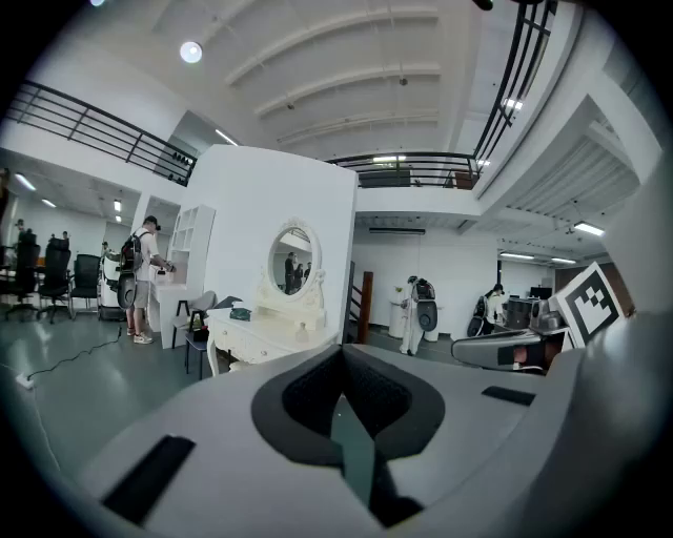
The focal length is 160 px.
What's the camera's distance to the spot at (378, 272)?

I'd estimate 375.4 centimetres.

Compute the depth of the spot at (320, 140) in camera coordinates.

Roughly 439.4 centimetres from the viewpoint.

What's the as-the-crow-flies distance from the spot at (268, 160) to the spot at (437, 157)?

Estimated: 316.9 centimetres.

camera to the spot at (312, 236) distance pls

I'd estimate 120.5 centimetres.

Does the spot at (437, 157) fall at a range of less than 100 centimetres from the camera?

no

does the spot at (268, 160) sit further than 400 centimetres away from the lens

no

